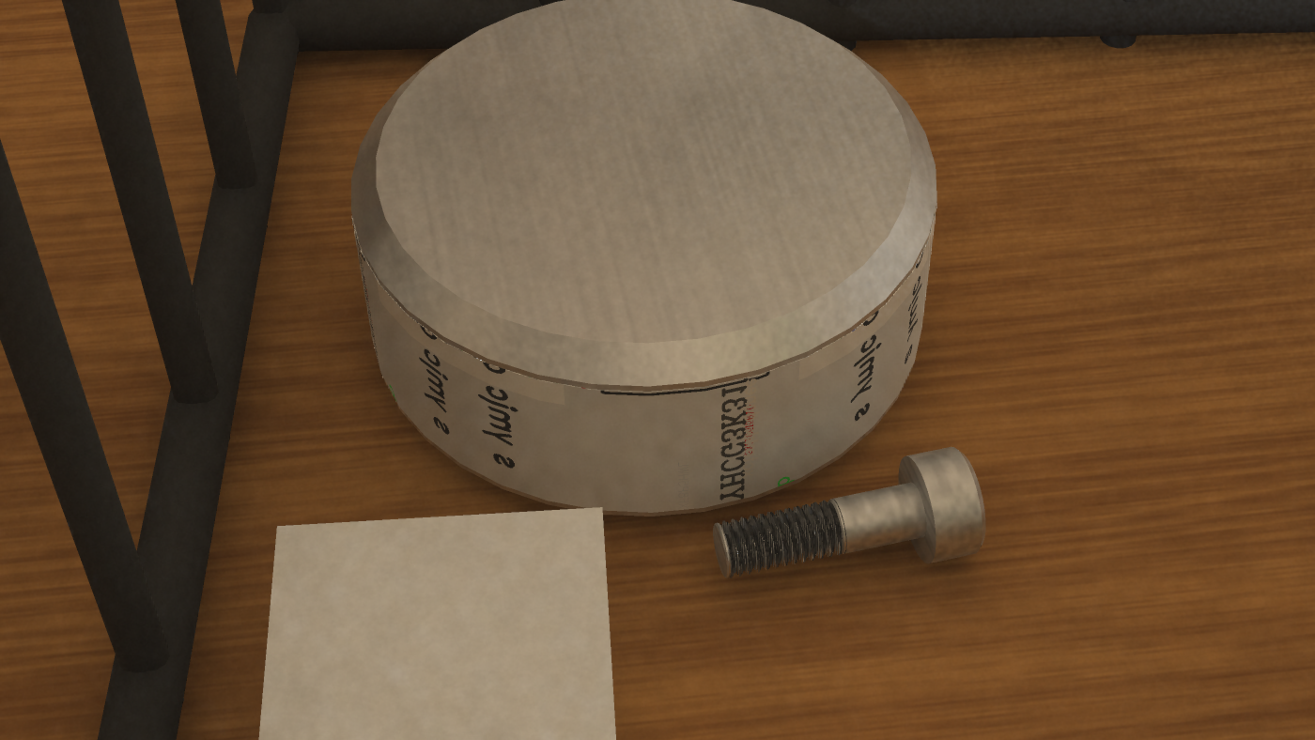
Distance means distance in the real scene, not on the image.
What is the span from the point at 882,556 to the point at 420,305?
73mm

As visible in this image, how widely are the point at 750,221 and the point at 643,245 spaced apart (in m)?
0.01

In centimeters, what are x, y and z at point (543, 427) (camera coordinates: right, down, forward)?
(-1.5, 0.8, 26.7)

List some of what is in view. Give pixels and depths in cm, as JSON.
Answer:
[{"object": "can", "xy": [645, 252], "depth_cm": 27.0}]

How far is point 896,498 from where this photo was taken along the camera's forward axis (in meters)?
0.27

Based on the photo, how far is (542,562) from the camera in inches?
9.03

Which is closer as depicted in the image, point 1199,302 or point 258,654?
point 258,654

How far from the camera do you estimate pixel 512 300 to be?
0.866 ft

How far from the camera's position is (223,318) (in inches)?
11.67

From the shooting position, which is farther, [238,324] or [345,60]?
[345,60]

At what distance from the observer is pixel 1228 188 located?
330 millimetres

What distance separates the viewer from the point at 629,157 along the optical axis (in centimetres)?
28.4

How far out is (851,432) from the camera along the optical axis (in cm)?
28.3

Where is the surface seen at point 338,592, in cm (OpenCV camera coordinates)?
(-3.7, 2.5, 22.7)

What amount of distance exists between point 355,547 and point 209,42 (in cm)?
10.0

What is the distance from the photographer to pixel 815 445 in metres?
0.28

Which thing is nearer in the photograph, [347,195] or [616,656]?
[616,656]
